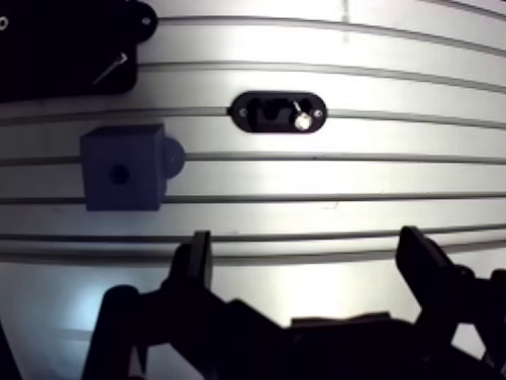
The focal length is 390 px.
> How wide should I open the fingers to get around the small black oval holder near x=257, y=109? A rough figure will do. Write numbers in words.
Forty-five millimetres
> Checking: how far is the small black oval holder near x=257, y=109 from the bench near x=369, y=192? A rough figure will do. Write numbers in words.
One hundred seventy-three millimetres
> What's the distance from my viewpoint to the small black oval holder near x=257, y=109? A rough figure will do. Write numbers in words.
Four hundred three millimetres
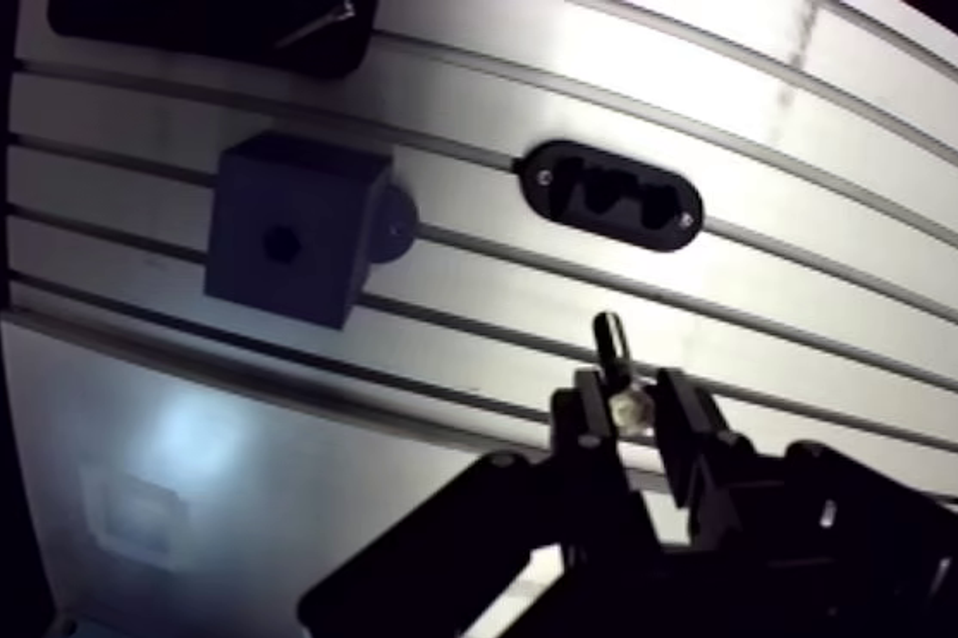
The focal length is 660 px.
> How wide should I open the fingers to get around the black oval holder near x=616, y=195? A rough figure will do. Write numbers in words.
Forty-five millimetres
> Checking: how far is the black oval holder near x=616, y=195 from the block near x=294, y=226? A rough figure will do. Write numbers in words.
One hundred sixty-five millimetres
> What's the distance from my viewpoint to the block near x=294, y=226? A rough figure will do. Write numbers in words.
Two hundred ninety-two millimetres
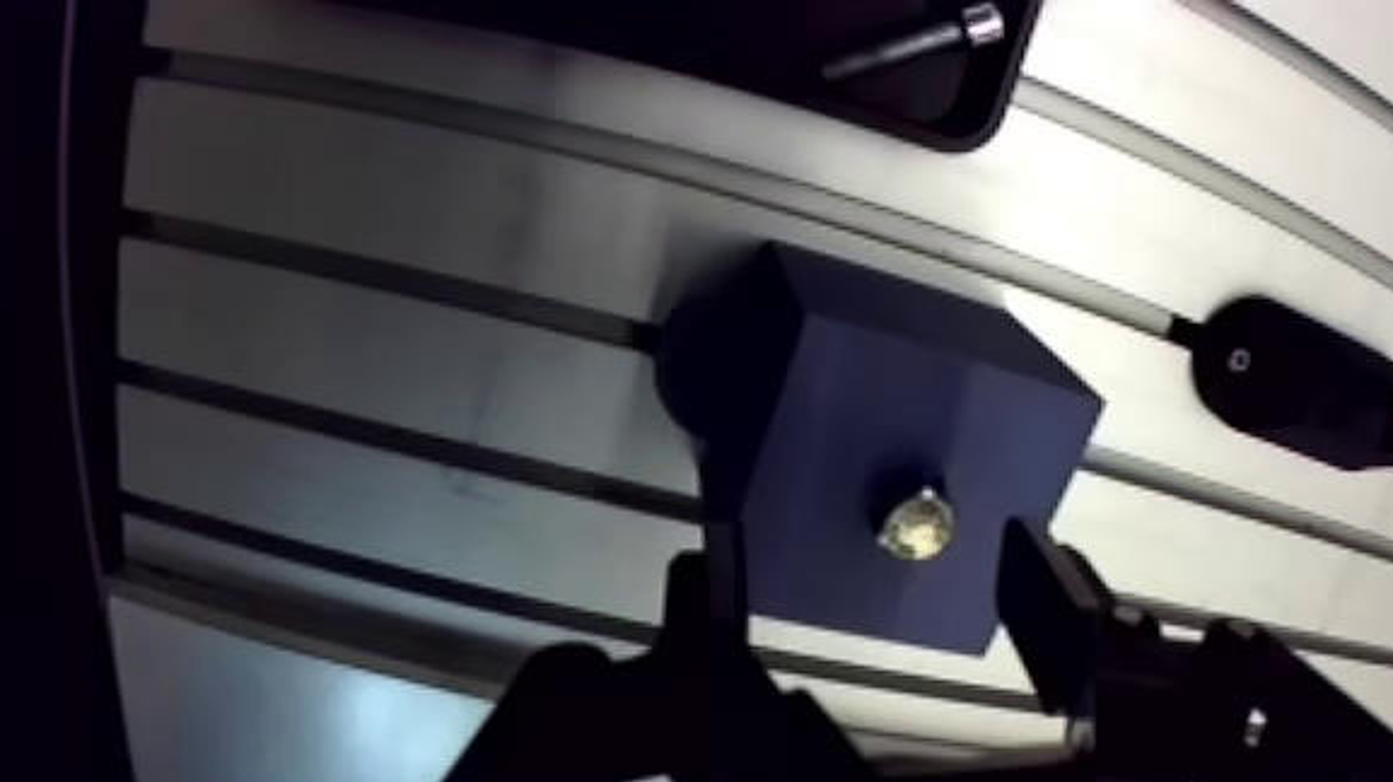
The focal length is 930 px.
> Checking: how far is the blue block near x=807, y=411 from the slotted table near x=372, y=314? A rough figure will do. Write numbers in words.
One hundred thirty-six millimetres
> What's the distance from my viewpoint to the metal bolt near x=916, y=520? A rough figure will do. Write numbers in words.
Two hundred millimetres
